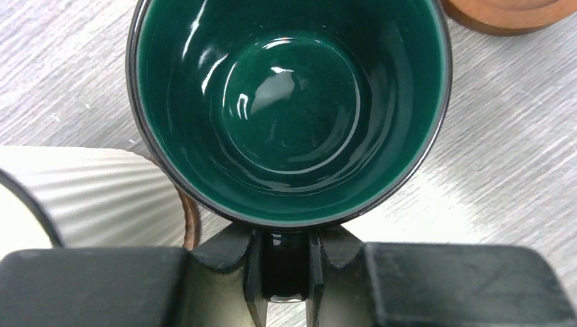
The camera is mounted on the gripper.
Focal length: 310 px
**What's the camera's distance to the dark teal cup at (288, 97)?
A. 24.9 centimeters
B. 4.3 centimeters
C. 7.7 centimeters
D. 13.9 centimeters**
D.

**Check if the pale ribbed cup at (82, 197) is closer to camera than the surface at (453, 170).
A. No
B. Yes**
B.

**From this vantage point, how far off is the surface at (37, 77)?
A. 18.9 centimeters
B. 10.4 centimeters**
A.

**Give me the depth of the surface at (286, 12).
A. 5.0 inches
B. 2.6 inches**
A.

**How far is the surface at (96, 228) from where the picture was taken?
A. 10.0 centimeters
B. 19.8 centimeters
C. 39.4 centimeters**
A.

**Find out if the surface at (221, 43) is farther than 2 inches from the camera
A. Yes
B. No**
A.

